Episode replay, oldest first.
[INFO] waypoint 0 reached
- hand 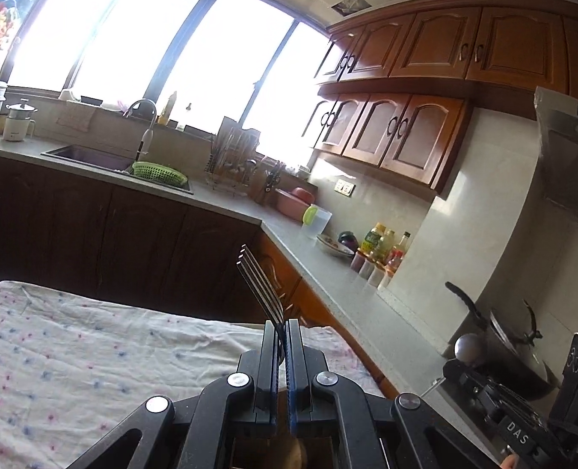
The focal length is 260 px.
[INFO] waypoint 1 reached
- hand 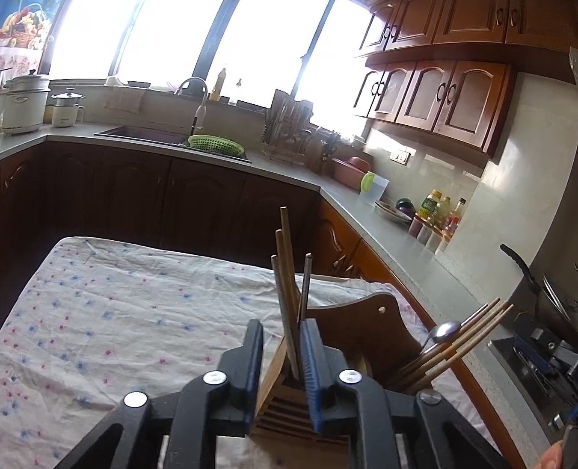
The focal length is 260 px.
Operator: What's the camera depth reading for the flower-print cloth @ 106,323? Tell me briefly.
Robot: The camera is 27 cm from the flower-print cloth @ 106,323.
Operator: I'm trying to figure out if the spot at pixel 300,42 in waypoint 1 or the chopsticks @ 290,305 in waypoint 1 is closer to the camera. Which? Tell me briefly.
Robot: The chopsticks @ 290,305 in waypoint 1 is the nearer one.
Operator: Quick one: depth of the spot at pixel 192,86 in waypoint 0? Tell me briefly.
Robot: It's 136 cm away.
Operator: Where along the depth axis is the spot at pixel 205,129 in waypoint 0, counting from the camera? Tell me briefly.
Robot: 147 cm.
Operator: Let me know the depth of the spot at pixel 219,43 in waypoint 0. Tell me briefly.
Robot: About 132 cm.
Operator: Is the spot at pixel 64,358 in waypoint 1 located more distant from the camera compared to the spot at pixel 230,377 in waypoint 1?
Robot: Yes
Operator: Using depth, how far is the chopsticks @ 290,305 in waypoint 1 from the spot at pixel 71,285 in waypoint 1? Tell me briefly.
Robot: Roughly 35 cm.
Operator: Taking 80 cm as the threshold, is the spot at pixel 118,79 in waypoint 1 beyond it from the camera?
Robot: Yes
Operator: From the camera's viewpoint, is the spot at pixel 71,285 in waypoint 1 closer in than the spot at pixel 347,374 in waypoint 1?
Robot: No
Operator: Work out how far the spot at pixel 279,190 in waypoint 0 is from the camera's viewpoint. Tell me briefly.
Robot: About 142 cm from the camera.
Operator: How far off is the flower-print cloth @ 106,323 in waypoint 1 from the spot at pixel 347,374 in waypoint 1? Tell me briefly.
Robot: About 32 cm.
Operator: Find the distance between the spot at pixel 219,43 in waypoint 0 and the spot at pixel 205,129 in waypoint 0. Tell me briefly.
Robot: I get 60 cm.
